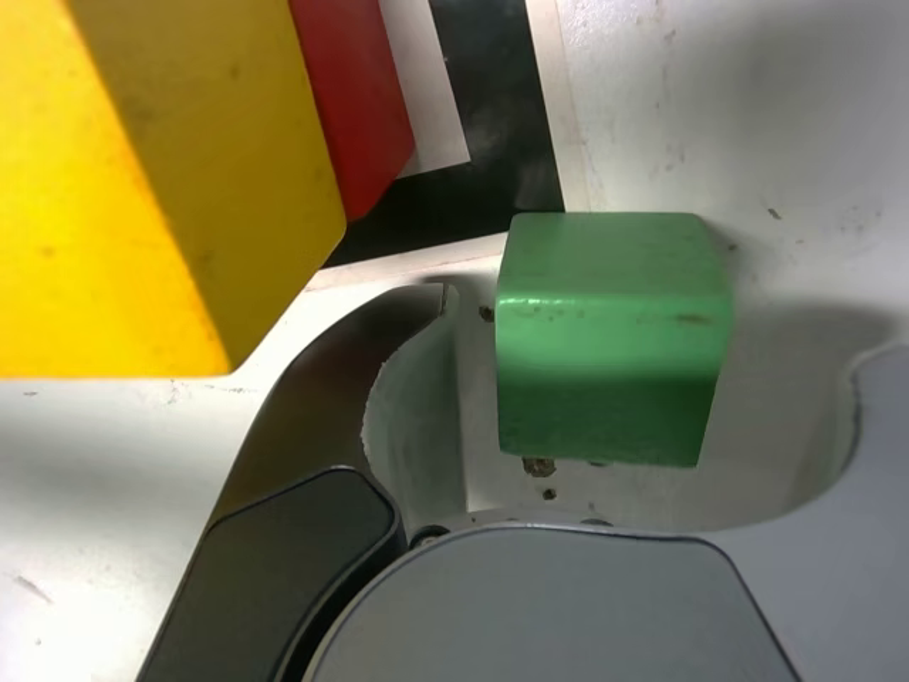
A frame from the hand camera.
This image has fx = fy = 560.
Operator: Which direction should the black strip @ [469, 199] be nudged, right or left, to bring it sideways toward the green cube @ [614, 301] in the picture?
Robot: right
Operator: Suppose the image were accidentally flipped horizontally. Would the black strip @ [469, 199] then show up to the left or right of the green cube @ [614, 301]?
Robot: right
